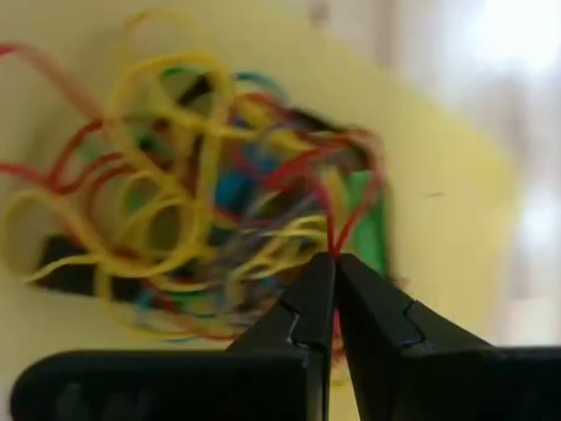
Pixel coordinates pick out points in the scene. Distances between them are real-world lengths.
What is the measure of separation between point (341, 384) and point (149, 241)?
12.2 cm

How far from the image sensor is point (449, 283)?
0.698ft

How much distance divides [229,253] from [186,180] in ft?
0.098

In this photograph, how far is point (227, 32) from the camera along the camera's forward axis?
0.588 feet

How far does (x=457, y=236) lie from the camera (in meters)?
0.216

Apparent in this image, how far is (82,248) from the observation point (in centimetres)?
14.5

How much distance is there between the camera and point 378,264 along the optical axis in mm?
193

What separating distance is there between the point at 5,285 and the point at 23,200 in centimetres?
3.3

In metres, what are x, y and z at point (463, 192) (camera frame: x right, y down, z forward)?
(0.109, -0.011, 0.219)

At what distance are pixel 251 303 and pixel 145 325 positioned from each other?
0.044 metres

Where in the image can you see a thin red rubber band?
(343, 229)

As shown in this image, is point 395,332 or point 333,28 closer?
point 395,332

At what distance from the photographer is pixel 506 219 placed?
0.229 m

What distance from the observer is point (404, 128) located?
207 millimetres

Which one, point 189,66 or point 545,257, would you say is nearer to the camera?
point 189,66

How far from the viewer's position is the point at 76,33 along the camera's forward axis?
0.527 feet

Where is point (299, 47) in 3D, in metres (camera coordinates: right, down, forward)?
(0.010, -0.081, 0.190)

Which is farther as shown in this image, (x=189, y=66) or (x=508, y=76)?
(x=508, y=76)
